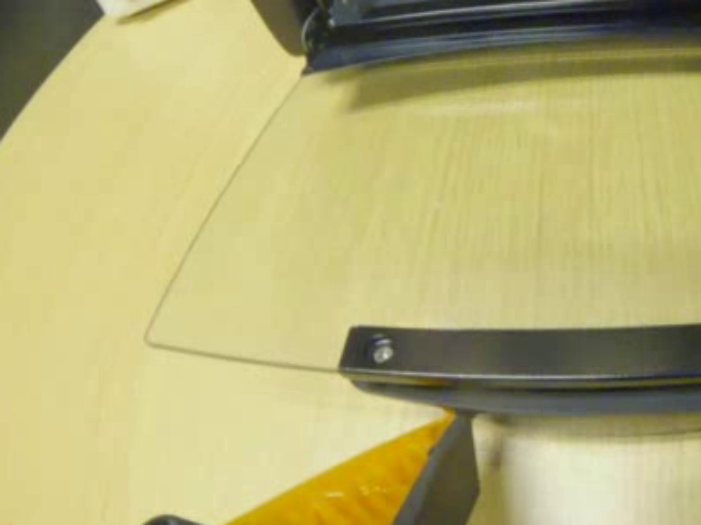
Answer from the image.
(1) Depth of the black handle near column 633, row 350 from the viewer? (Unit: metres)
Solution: 0.130
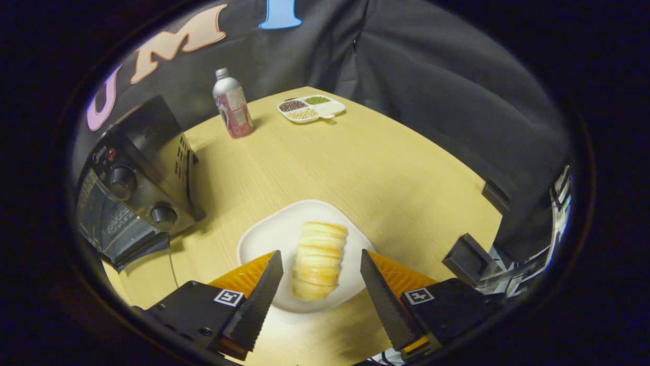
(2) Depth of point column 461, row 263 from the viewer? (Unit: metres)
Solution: 0.135
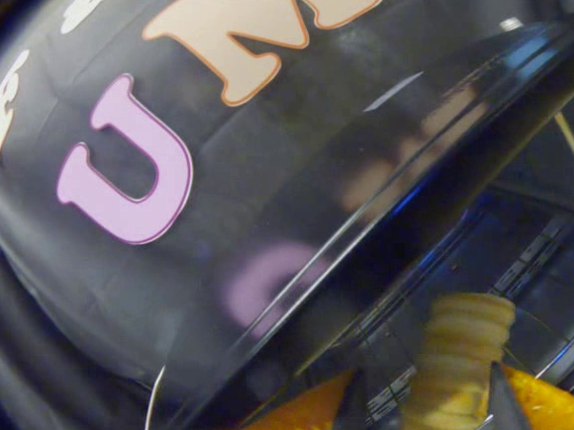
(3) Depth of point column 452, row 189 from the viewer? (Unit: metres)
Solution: 0.065
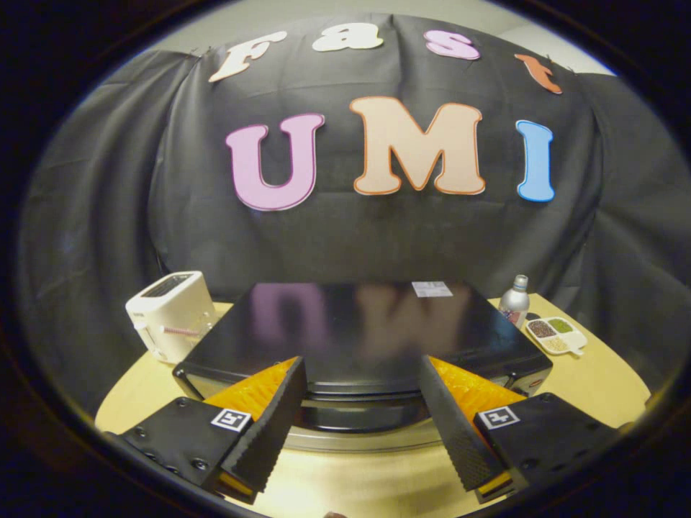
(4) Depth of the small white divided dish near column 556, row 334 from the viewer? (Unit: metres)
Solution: 0.341
